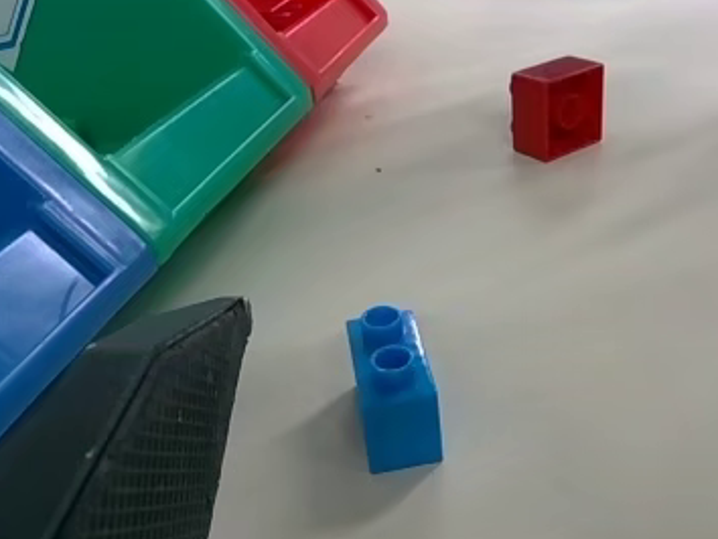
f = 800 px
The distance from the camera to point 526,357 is twenty centimetres.
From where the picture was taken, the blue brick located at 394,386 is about seventeen centimetres away.
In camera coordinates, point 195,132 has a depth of twenty-five centimetres.
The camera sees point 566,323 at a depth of twenty-one centimetres.
